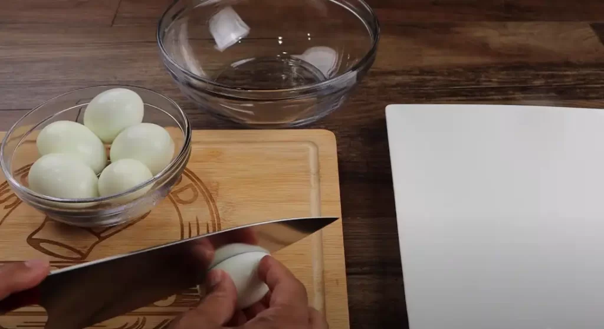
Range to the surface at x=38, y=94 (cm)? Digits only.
64.5
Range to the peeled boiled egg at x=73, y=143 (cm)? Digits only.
51.2
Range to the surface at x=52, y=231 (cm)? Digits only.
52.2
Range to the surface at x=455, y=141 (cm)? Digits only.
58.4
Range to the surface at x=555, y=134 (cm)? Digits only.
59.6
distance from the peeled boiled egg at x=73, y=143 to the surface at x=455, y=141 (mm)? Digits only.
305
